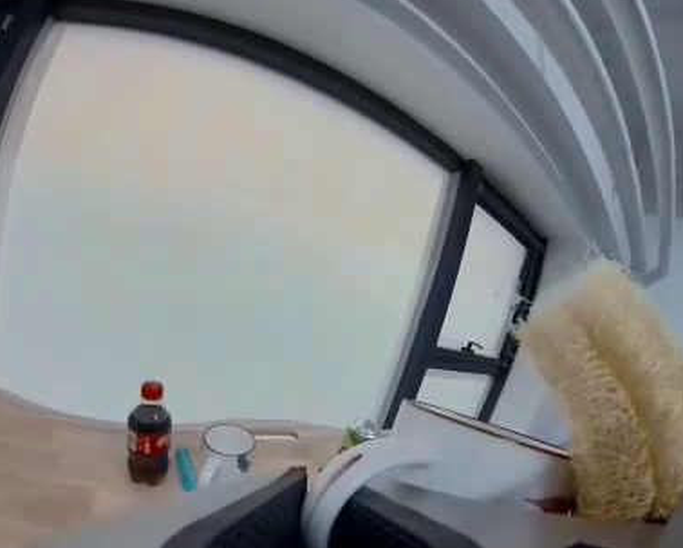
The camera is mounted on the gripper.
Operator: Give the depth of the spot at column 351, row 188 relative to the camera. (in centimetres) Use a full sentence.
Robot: The spot at column 351, row 188 has a depth from the camera of 101.6 centimetres.
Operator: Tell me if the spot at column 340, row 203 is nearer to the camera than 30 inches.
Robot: No
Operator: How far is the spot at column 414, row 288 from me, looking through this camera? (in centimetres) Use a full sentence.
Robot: Seen from the camera, the spot at column 414, row 288 lies at a depth of 120.5 centimetres.
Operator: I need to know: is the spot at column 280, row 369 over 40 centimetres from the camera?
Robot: Yes
